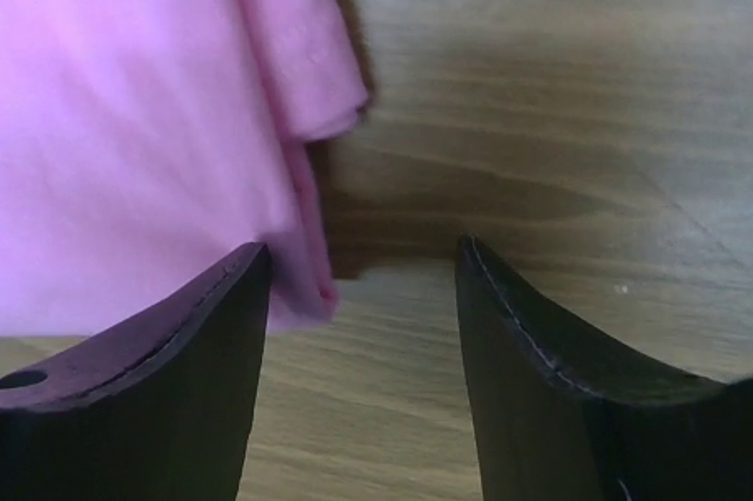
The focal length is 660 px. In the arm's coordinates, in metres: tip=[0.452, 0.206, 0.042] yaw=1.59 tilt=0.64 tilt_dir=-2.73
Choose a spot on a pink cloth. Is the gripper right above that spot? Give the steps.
Pink cloth: at (103, 58)
Where the gripper would land: (375, 238)
Offset right in the image ≈ -0.059 m
Offset up in the image ≈ 0.043 m
Image right, in the arm's axes = (cos(yaw), sin(yaw)) = (cos(1.59), sin(1.59)) = (-0.019, 1.000)
Image up, in the arm's axes = (-sin(yaw), cos(yaw)) = (-1.000, -0.019)
Move = offset right × image right + offset up × image up = -0.059 × (-0.019, 1.000) + 0.043 × (-1.000, -0.019) = (-0.042, -0.060) m
Target = tip + move = (0.452, 0.206) + (-0.042, -0.060) = (0.410, 0.146) m
Distance to move = √((-0.042)² + (-0.060)²) = 0.073 m
Lined up (within 0.02 m)? 0.073 ≥ 0.02, so no
